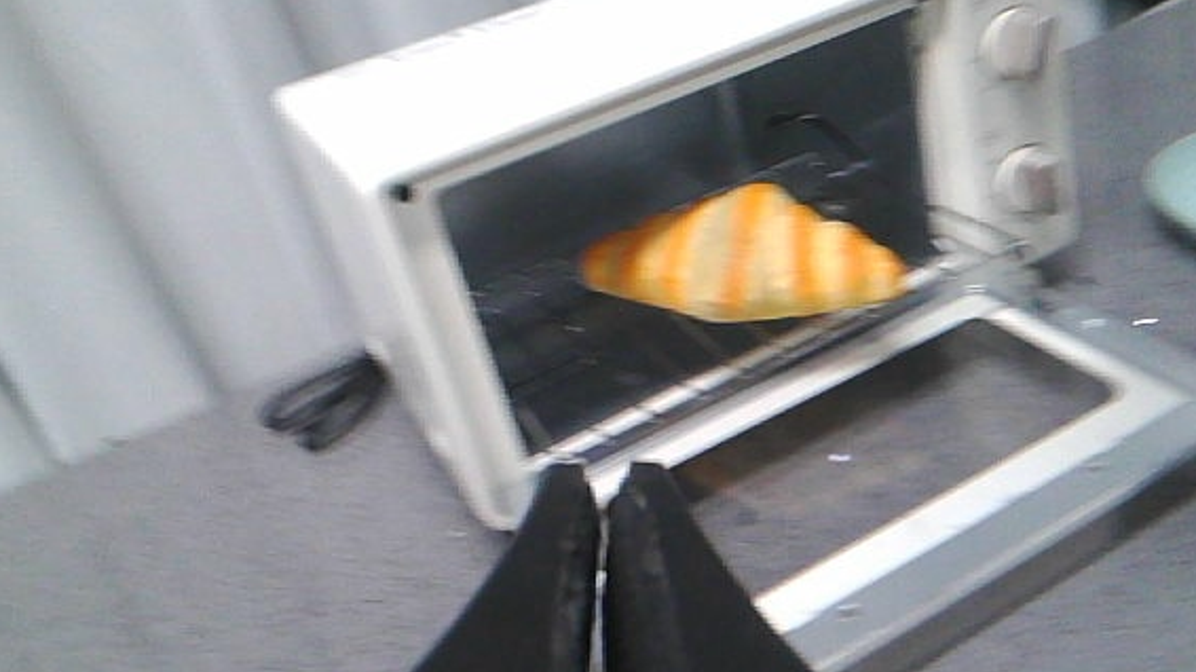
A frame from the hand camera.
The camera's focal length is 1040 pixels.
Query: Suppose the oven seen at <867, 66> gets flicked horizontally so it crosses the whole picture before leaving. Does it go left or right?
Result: left
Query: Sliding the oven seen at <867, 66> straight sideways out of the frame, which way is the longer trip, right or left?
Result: left
